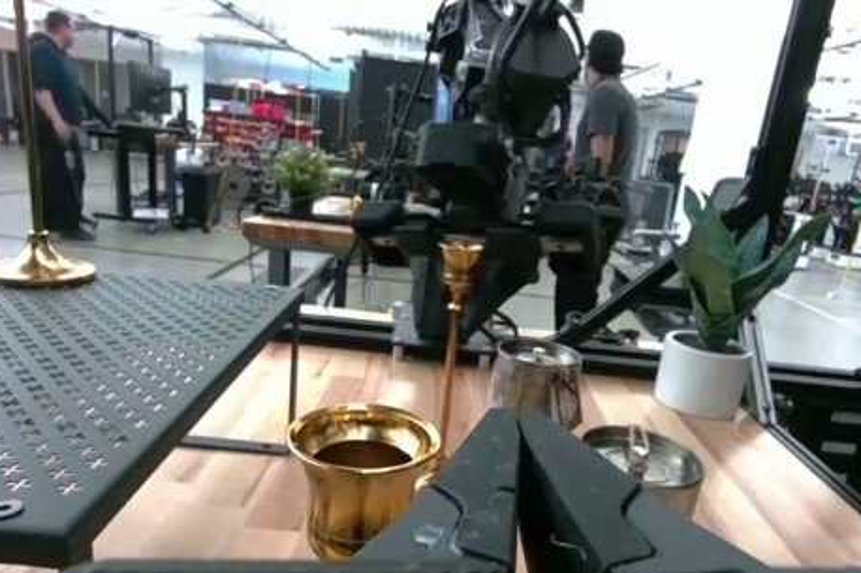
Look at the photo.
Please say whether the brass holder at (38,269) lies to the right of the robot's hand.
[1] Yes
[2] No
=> [2]
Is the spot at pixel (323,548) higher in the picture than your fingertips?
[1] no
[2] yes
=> [1]
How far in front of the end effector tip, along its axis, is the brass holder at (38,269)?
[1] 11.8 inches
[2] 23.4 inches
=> [1]
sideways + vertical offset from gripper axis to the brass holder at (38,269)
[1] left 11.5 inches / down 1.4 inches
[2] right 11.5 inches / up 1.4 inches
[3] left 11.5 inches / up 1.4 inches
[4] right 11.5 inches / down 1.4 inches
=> [1]
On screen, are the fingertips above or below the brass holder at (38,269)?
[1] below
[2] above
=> [1]
